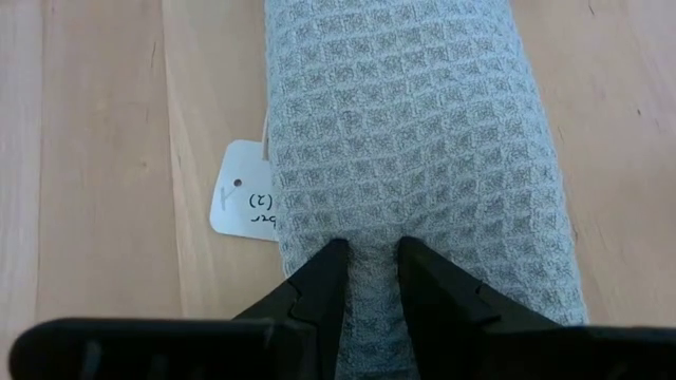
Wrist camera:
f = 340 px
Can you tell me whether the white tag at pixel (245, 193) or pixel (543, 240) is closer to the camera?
Pixel (543, 240), it seems.
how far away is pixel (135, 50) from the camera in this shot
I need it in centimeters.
The camera is 13.4 cm from pixel (135, 50).
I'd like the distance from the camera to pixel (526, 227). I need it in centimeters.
That's 10.0 cm.
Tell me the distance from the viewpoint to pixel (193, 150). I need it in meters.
That's 0.124 m.
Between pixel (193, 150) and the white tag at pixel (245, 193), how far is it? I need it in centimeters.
It comes to 2.6 cm.
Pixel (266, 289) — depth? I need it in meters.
0.113 m, roughly.
